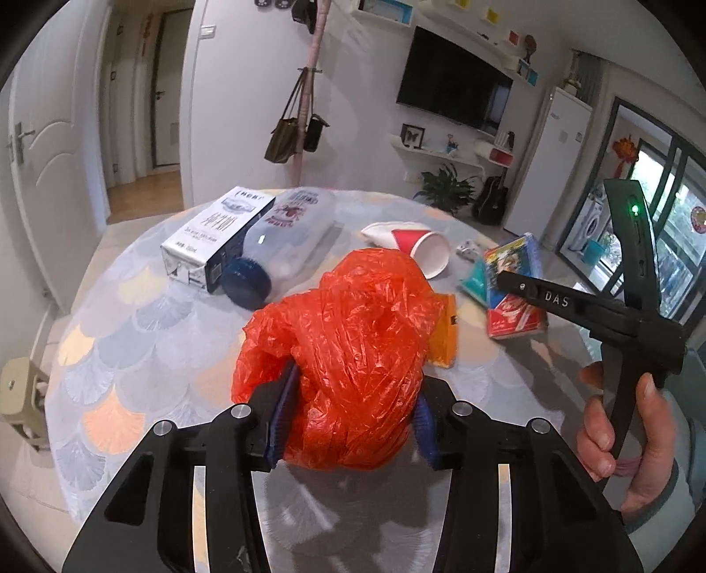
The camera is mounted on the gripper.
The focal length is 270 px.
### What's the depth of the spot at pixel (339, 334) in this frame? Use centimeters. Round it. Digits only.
10

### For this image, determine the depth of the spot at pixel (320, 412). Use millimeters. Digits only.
91

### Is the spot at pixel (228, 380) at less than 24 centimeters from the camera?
yes

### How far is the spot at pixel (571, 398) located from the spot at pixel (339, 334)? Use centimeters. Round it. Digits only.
27

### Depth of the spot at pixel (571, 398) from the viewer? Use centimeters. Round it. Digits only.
20

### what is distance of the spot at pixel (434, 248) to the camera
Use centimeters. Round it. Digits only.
27

